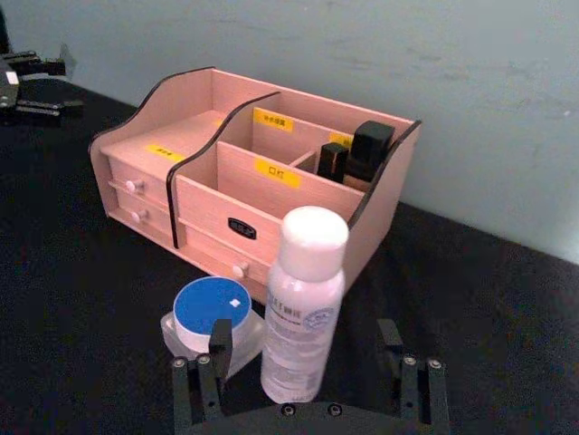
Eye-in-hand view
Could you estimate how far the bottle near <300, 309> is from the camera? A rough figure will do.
Approximately 0.19 meters
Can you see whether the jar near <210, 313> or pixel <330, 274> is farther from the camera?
The jar near <210, 313>
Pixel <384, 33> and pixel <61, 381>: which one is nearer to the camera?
Pixel <61, 381>
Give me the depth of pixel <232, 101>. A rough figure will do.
Approximately 0.46 meters
